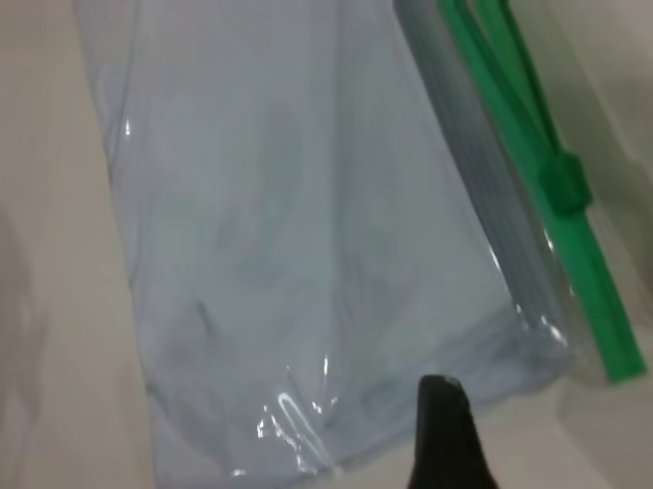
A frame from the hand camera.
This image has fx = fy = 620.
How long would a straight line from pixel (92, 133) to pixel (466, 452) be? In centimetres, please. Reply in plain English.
That's roughly 32.2 centimeters.
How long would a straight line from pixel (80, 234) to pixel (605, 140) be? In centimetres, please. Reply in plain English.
That's roughly 30.7 centimeters.
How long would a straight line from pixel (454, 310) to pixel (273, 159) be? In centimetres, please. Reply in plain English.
That's roughly 9.7 centimeters.
